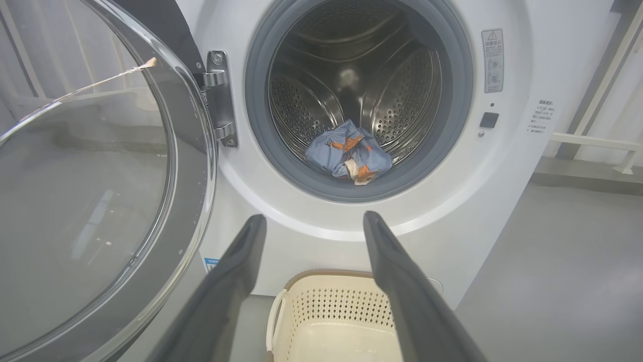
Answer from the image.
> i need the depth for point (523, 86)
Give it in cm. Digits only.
32.8
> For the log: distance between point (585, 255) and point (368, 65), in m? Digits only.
0.972
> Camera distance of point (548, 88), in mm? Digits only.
320
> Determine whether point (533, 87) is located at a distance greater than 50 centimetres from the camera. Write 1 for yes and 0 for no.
0
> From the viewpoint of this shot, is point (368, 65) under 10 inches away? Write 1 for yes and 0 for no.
0
